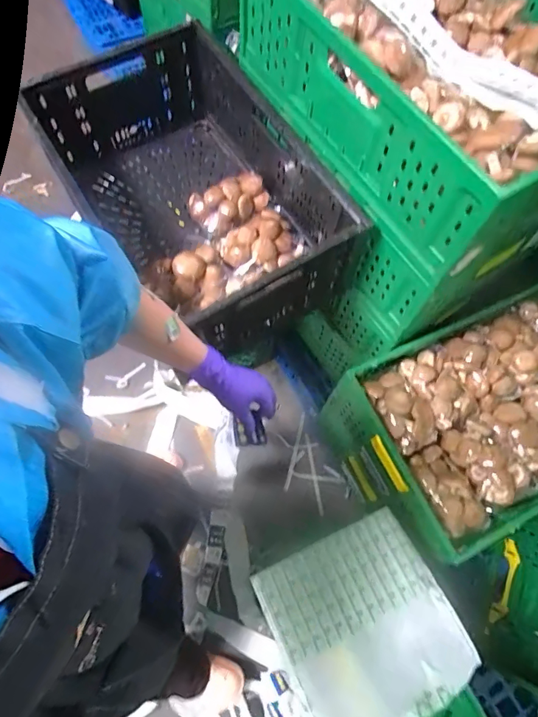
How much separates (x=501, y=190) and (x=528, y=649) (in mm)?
1023

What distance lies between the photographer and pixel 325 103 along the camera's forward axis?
0.71m

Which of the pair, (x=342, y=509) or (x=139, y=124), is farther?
(x=342, y=509)

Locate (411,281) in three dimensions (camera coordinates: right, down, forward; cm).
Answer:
(24.3, -13.1, 74.4)

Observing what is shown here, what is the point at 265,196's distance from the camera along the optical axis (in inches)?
37.33

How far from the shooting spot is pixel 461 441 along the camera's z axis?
876 millimetres

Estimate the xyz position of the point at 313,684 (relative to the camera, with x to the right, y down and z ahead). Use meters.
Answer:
(0.064, 0.476, 0.638)

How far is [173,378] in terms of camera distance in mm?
1363

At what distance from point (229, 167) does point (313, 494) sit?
0.92 metres

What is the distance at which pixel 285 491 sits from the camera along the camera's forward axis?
129.1cm

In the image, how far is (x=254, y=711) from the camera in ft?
3.40

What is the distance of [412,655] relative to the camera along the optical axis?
0.68 metres

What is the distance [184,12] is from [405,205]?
1241mm

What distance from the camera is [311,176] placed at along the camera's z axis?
2.611 ft

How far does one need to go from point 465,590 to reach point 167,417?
0.93 m

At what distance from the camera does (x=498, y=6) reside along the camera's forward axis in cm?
68.6

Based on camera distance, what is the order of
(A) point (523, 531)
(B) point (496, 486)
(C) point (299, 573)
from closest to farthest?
1. (C) point (299, 573)
2. (B) point (496, 486)
3. (A) point (523, 531)

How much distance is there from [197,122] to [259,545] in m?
1.10

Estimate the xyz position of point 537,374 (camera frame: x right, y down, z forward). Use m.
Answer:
(0.568, 0.034, 0.923)

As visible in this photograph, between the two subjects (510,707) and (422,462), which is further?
(510,707)

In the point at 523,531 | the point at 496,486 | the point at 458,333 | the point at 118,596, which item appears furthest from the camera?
the point at 523,531

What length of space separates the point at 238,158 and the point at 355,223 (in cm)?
43.5

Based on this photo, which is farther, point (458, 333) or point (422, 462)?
point (458, 333)
